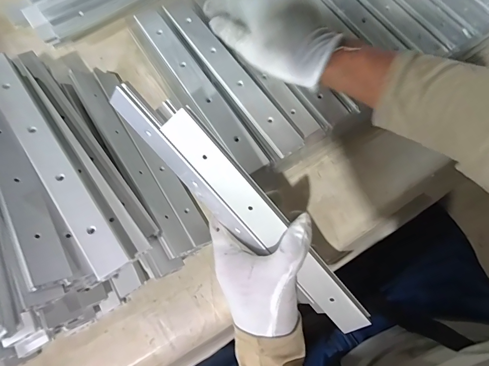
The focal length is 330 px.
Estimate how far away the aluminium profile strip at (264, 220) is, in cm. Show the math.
Edges: (167, 121), (354, 330)
Physical size ≈ 25.5 cm
Apparent size = √((354 − 167)² + (330 − 121)²) = 280 px
Depth = focal length × physical size ÷ apparent size = 330 × 25.5 ÷ 280 = 30.1 cm
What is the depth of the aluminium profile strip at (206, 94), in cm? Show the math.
Edges: (137, 14), (253, 171)
Physical size ≈ 23.3 cm
Apparent size = √((253 − 137)² + (171 − 14)²) = 195 px
Depth = focal length × physical size ÷ apparent size = 330 × 23.3 ÷ 195 = 39.4 cm
